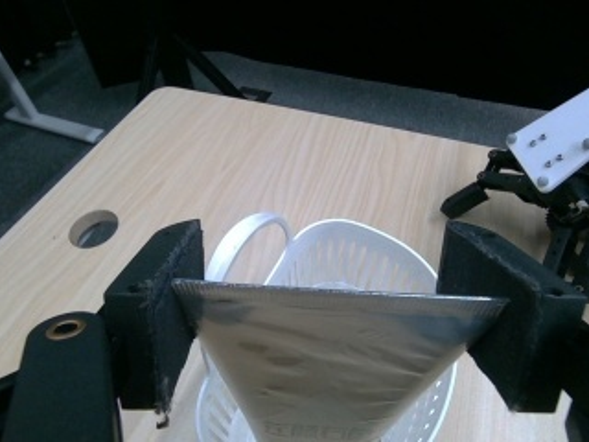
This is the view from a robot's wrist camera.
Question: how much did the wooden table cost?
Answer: i can't tell the table's price from a photo.

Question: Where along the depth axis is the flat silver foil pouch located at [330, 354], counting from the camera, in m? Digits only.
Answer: 0.074

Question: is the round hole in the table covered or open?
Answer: the hole looks open.

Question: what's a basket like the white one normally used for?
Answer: it's normally used for holding or carrying things.

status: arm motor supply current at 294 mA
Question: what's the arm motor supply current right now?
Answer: it's at 294 mA.

